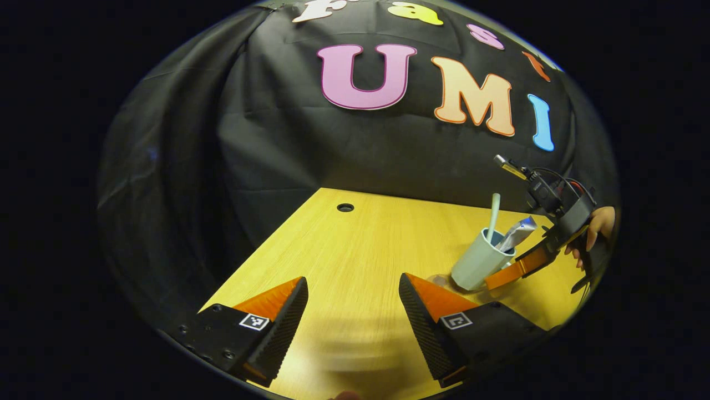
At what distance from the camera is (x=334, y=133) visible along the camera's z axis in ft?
1.792

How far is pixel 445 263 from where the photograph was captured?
0.324 metres

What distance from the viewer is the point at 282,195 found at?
64.3 centimetres

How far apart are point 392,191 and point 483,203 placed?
1.245ft

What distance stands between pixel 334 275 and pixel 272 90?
66.7 centimetres

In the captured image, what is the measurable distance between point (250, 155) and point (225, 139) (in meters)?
0.142

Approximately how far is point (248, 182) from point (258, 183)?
0.041 meters

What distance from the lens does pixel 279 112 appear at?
1.636 feet

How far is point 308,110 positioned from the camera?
504 millimetres

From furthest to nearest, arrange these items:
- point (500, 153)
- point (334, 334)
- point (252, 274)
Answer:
point (500, 153) → point (252, 274) → point (334, 334)

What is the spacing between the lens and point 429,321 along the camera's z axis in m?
0.073

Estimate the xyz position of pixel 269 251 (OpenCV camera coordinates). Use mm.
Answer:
(-183, 115, 336)

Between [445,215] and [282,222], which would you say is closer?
[445,215]

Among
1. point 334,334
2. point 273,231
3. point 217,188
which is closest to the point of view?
point 334,334

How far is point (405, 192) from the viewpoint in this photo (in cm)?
62.9

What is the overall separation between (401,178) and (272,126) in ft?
1.656

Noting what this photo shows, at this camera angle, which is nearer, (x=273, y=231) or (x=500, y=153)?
(x=500, y=153)

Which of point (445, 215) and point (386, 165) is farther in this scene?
point (386, 165)

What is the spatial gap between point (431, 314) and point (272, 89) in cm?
72.5

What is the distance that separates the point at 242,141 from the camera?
520mm

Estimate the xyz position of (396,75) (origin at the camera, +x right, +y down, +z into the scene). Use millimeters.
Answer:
(130, -448, 401)

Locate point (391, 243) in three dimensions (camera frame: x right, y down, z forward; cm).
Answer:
(8.4, 10.2, 39.4)

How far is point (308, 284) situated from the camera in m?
0.270
